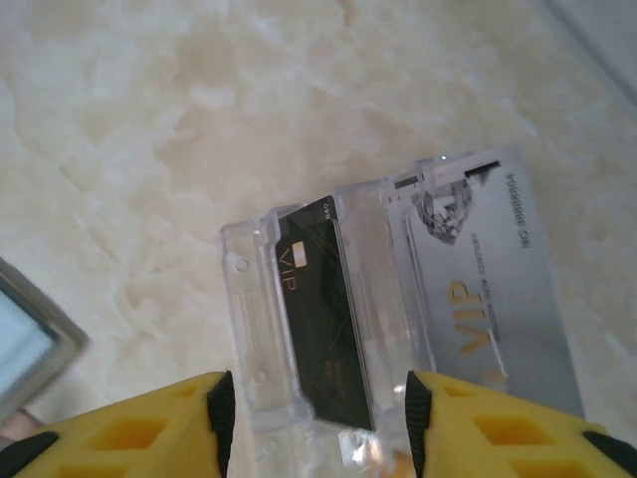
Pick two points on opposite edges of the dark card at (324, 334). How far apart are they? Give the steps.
Real size ≈ 8.8 cm
Opposite edges: (301, 209), (341, 425)
Size in the image = √((341 - 301)² + (425 - 209)²) = 220 px
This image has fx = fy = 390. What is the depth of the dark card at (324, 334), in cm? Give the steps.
Depth = focal length × real size / size in the image = 390 × 8.8 / 220 = 15.6 cm
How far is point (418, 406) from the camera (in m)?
0.086
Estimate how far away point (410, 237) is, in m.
0.150
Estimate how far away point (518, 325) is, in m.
0.127
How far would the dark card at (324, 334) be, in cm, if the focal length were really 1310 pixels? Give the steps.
Depth = focal length × real size / size in the image = 1310 × 8.8 / 220 = 52.4 cm
